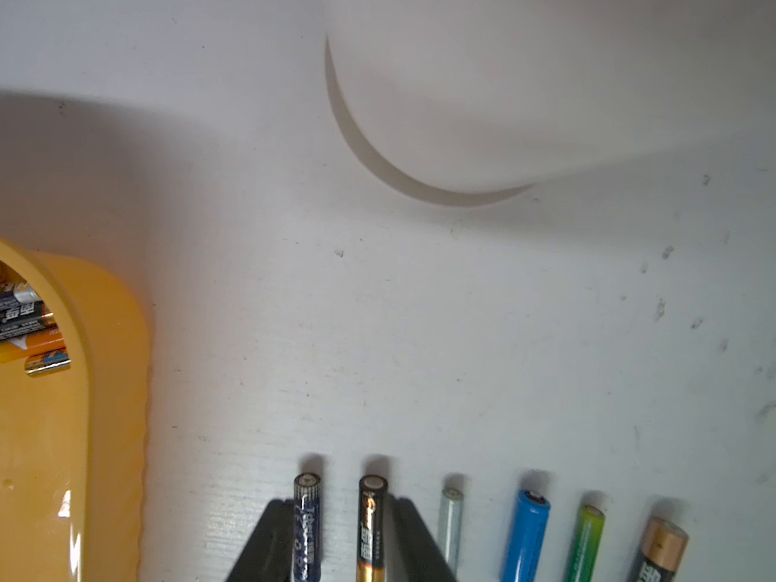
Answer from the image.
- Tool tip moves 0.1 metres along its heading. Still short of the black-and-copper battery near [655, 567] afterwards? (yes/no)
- No.
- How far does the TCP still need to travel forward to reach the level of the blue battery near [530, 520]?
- 0.057 metres along the approach axis.
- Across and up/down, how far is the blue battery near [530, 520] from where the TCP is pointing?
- Slide 0.090 metres right and 0.080 metres down.
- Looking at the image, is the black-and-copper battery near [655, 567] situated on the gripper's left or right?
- Right!
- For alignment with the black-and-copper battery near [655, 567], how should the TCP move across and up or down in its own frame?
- Go 0.148 metres right and 0.098 metres down.
